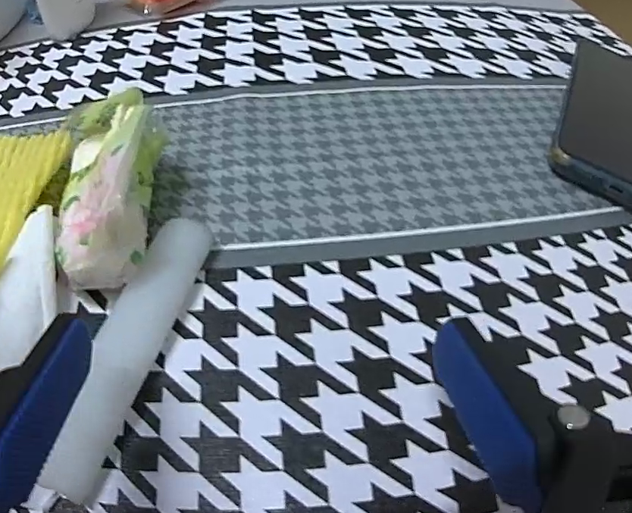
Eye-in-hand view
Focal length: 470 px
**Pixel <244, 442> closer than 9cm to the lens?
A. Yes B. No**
B

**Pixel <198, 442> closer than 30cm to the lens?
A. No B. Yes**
B

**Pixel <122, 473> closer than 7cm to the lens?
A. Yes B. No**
B

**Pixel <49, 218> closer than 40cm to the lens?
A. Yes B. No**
A

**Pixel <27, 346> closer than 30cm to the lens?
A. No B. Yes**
B

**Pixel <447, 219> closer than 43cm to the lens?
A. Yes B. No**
A

